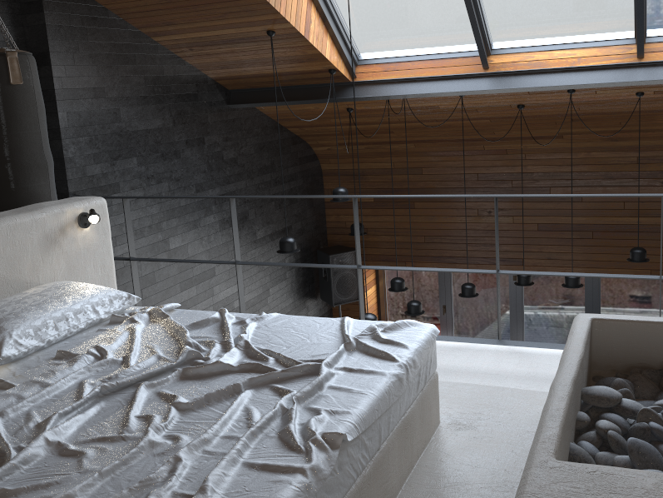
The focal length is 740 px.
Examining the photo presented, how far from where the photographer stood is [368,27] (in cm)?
678

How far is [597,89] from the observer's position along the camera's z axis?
22.2 ft

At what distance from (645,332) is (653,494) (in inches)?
53.8

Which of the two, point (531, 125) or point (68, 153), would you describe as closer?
point (68, 153)

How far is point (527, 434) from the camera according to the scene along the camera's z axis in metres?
2.93

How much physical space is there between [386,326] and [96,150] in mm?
3776

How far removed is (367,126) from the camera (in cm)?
853

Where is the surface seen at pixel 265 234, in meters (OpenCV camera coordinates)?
(-0.75, -0.17, 8.50)

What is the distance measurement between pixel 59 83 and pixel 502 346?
3.73m

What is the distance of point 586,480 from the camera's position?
1.89 meters

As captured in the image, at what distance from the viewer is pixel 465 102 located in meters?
7.43

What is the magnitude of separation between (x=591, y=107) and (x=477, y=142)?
5.48 ft

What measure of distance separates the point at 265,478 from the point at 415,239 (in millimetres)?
7789

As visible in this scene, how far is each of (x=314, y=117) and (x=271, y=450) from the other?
21.7 ft

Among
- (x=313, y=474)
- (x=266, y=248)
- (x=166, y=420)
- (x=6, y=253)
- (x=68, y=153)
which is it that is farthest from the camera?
(x=266, y=248)

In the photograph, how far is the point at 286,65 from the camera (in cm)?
687

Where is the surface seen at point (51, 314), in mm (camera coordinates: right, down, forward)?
(-1175, 274, 3146)

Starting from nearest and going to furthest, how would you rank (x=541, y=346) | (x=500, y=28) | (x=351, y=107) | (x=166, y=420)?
(x=166, y=420), (x=541, y=346), (x=500, y=28), (x=351, y=107)

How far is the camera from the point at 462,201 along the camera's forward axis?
921cm

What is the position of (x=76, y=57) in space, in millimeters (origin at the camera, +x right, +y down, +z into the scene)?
(-1957, -1469, 5696)

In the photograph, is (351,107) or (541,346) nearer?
(541,346)

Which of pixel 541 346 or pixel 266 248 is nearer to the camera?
pixel 541 346

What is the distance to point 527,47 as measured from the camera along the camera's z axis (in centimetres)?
650
